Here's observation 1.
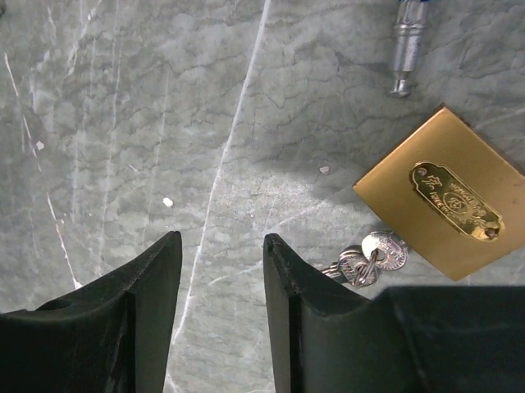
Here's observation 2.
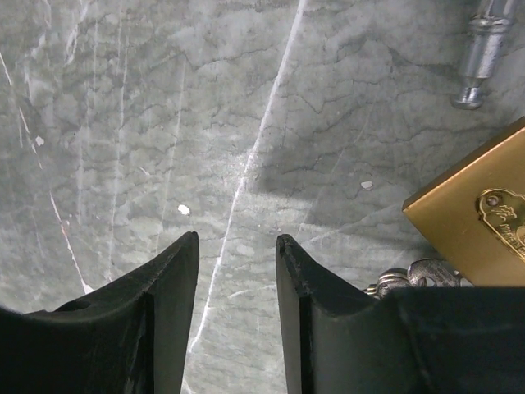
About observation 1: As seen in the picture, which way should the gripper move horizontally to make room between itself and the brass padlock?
Left

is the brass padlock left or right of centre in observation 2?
Right

